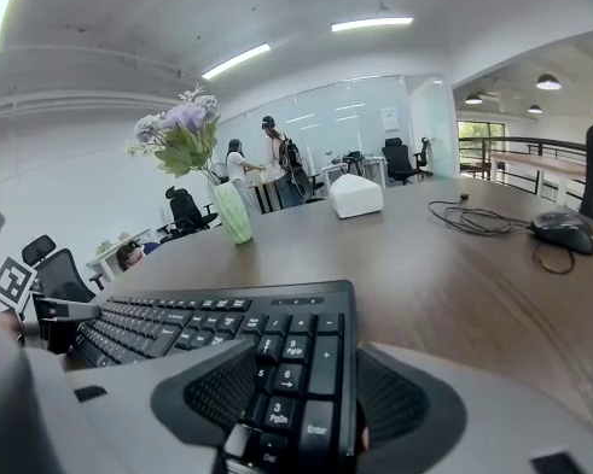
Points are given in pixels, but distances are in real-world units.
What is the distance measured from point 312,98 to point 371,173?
6.130 ft

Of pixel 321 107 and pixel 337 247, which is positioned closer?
pixel 337 247

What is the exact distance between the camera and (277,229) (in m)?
0.408

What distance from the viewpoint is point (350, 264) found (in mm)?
208

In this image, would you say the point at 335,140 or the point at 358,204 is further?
the point at 335,140

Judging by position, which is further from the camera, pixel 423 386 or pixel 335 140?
pixel 335 140

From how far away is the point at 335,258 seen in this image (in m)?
0.231

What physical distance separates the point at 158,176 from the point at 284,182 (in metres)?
2.353

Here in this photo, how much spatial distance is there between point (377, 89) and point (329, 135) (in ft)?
4.305

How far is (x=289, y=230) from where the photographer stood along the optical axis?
1.240ft

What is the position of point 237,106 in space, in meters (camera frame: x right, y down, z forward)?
(-1.289, -2.855, 3.481)

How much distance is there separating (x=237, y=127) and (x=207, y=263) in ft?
14.066

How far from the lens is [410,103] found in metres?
2.751

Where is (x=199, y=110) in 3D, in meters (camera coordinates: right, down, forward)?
(-0.162, -0.216, 0.259)

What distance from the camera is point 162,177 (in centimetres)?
286.8

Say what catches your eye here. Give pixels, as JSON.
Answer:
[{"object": "keyboard", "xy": [190, 319]}]

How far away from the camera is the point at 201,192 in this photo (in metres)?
3.759

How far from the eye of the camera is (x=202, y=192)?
379.1cm
